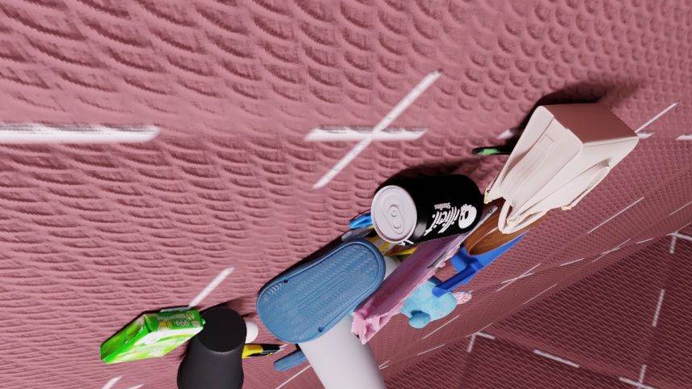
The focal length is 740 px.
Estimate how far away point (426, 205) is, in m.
0.904
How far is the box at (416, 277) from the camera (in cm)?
105.9
